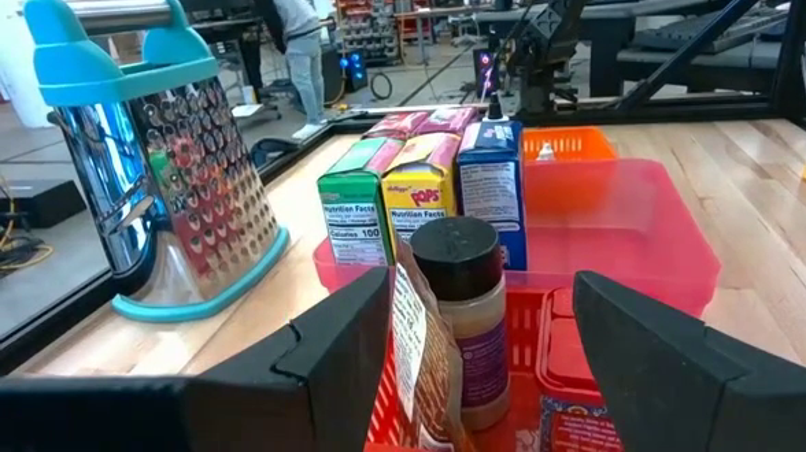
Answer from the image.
The forward distance from the fingertips along the approach axis to the dark-lidded jar at (461, 318) is 0.06 meters.
Aligning the claw with the dark-lidded jar at (461, 318) in the tool frame takes 0.00 meters left and 0.05 meters down.
